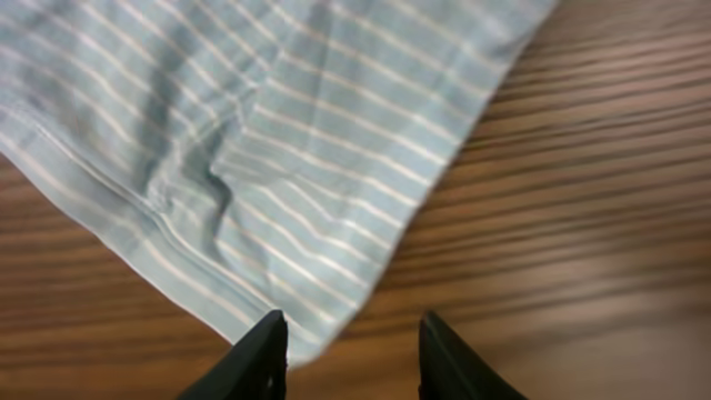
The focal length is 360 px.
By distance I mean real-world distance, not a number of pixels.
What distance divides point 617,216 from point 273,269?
0.163 meters

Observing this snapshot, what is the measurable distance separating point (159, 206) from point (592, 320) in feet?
0.704

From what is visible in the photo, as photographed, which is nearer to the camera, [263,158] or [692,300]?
[263,158]

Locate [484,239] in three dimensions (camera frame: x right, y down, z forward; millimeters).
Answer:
(60, 18, 168)

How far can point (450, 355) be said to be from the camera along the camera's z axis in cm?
6.9

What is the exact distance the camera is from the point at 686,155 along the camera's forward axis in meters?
0.165

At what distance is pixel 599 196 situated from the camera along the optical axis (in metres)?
0.167

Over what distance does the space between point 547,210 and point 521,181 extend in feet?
0.063

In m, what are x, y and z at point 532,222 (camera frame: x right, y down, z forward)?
(0.082, 0.010, 0.168)

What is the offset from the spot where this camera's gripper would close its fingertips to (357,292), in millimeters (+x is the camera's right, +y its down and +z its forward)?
(1, 10, 75)

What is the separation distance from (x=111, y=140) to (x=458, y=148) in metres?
0.148

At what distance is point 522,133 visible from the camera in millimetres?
159

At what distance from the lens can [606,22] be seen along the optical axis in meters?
0.151

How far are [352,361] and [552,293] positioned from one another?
104 mm

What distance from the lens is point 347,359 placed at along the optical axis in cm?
17.7

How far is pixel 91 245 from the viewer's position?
6.24 inches

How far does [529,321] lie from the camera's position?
7.02 inches

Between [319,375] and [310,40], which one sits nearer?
[310,40]

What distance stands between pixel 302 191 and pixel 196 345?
9.1 cm

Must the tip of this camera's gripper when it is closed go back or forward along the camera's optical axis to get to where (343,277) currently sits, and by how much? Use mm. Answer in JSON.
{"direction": "forward", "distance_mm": 73}

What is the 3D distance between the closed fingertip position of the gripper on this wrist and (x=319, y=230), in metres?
0.072

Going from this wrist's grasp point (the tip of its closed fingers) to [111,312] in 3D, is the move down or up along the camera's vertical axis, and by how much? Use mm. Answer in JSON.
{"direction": "down", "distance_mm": 18}

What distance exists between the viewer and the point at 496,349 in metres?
0.181

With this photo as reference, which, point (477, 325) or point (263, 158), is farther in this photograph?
point (477, 325)

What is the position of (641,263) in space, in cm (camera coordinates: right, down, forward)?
(14.0, 3.1, 17.5)
